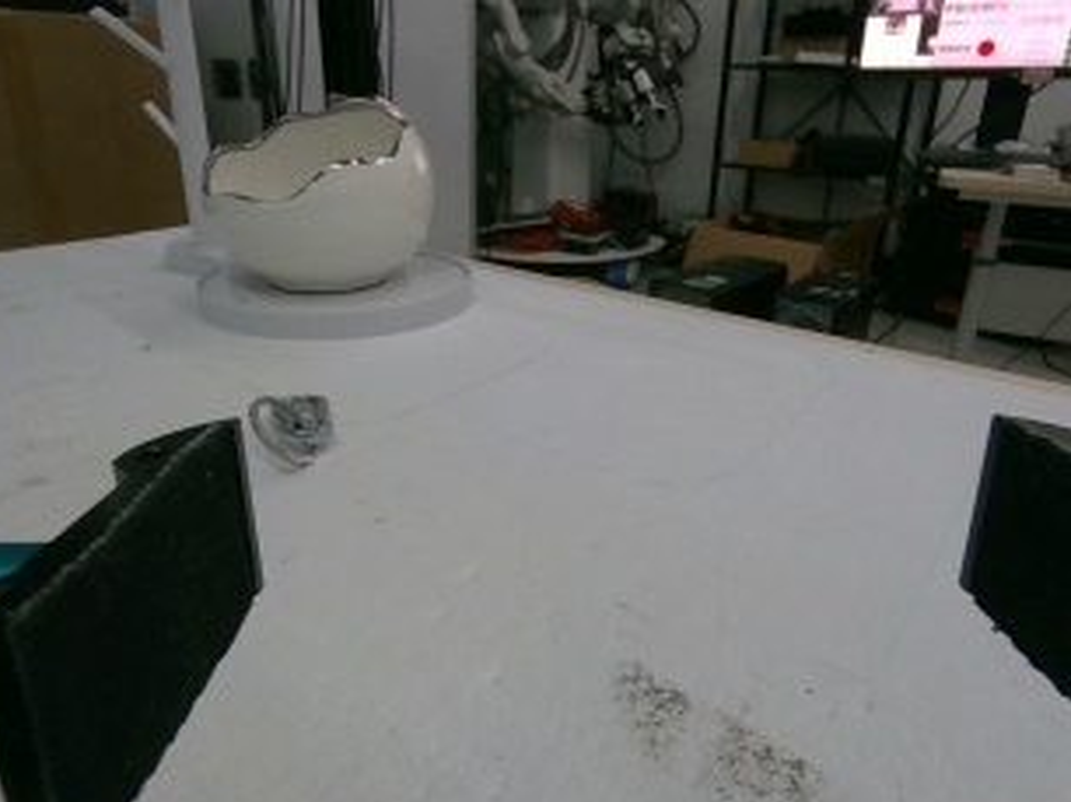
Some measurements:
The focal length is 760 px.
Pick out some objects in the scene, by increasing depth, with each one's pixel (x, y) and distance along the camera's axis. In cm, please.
- silver metal ring: [295, 429], 29.9 cm
- white ceramic bowl: [341, 197], 40.1 cm
- white rack stand: [197, 253], 53.7 cm
- black storage box: [824, 302], 170.1 cm
- black storage box: [740, 285], 174.4 cm
- cardboard box: [803, 246], 247.5 cm
- black storage box: [841, 155], 272.9 cm
- cardboard box: [785, 47], 291.6 cm
- cardboard box: [750, 152], 300.6 cm
- white desk: [498, 253], 317.1 cm

